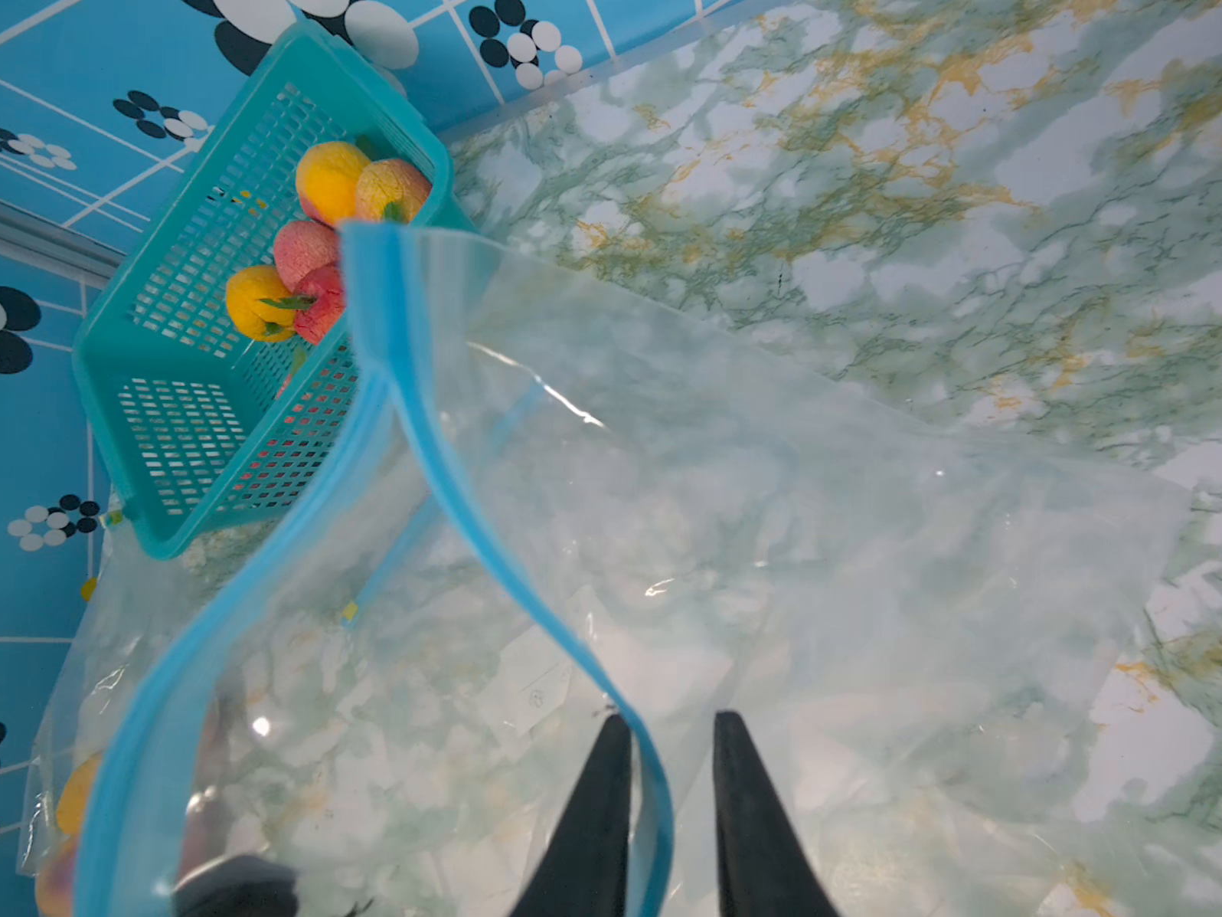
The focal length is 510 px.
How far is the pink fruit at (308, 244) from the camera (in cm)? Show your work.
Physical span ≈ 5.6 cm
Edges: (276, 267), (331, 229)
Apparent span = sqrt((331 - 276)^2 + (267 - 229)^2) = 67 px
Depth = focal length * physical span / apparent span = 510 * 5.6 / 67 = 42.6 cm
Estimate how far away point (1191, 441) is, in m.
0.273
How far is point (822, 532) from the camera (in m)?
0.321
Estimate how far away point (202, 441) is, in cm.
46.3
